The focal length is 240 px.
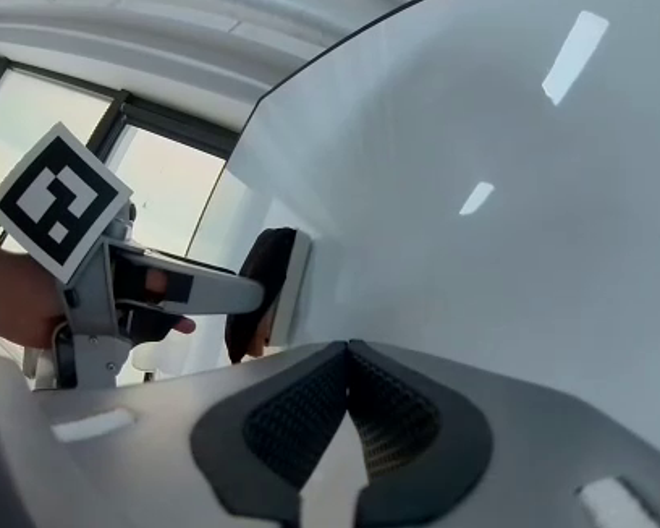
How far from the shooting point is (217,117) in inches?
40.97

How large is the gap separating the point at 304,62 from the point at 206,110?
0.562 metres

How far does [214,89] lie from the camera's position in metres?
0.868

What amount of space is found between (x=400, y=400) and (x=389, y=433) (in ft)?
0.070

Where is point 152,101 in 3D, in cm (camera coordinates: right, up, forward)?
(-100.5, 83.8, 100.5)

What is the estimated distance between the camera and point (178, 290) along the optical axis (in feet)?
0.541

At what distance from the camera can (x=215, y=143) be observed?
3.672 feet

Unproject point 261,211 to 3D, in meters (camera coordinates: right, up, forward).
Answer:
(-0.107, 0.078, 0.364)

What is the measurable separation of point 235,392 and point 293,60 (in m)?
1.168

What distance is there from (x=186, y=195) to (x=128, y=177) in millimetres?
365

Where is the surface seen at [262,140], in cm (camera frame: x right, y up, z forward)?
(-15.2, 26.5, 48.2)

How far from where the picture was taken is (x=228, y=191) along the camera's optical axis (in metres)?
0.533

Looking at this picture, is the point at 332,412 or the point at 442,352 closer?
the point at 332,412

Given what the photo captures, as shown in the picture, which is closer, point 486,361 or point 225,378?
point 225,378

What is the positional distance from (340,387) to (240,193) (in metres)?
0.453

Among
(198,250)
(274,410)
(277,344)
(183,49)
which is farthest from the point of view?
(183,49)

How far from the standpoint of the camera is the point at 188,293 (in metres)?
0.168

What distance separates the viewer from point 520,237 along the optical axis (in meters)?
0.124

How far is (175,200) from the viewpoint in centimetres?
110.1

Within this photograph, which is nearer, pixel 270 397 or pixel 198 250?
pixel 270 397

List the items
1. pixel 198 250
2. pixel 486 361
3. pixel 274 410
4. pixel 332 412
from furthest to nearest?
pixel 198 250 > pixel 486 361 > pixel 332 412 > pixel 274 410

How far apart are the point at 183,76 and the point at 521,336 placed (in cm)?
138.2

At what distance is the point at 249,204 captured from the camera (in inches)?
16.11
